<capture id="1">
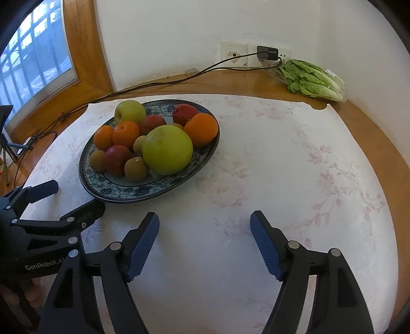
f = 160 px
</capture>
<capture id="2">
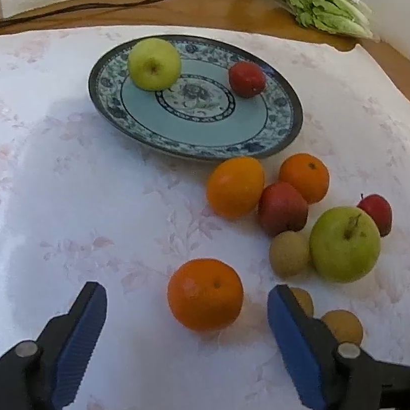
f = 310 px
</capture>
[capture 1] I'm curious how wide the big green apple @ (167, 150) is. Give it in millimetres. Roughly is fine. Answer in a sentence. The span of the big green apple @ (167, 150) from edge to edge is 43 millimeters.
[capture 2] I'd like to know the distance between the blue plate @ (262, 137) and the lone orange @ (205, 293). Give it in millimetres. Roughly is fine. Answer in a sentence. The direct distance between the blue plate @ (262, 137) and the lone orange @ (205, 293) works out to 141 millimeters.
